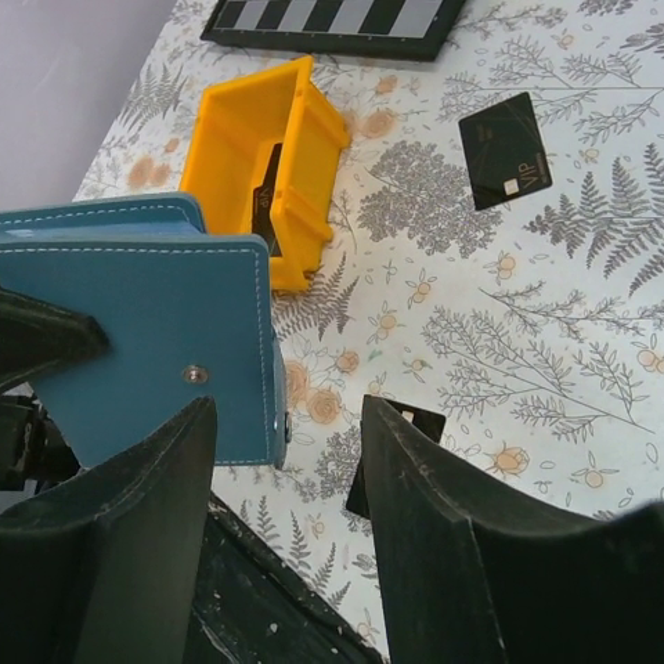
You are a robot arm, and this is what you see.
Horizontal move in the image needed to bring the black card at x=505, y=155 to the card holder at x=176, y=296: left.
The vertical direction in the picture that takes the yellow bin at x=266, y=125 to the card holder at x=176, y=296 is down.
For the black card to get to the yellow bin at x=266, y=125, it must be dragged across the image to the left.
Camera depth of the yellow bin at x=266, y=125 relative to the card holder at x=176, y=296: farther.
